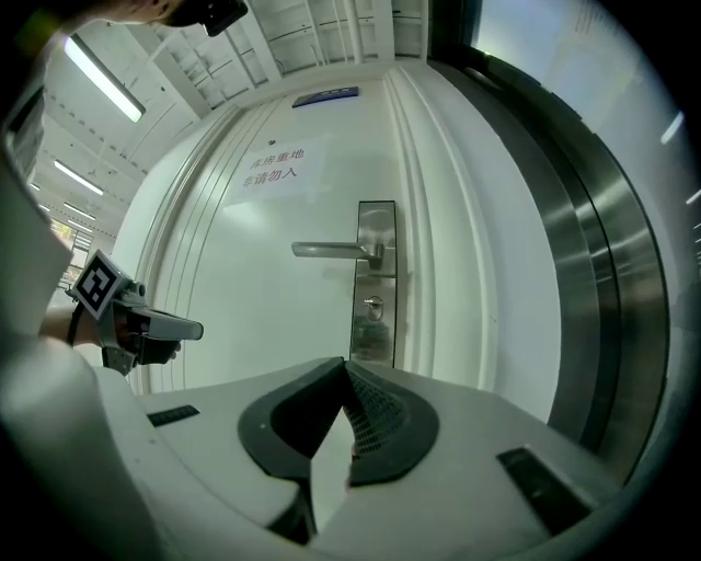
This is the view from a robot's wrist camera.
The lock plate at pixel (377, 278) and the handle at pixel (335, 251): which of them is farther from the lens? the lock plate
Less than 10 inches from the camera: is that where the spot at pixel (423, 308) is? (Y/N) Y
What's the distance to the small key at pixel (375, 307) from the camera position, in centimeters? about 25.4 centimeters
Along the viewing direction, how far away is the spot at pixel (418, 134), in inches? about 11.6 inches
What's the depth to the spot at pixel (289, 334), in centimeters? about 27.2 centimeters
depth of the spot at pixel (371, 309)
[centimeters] about 25.4 centimeters
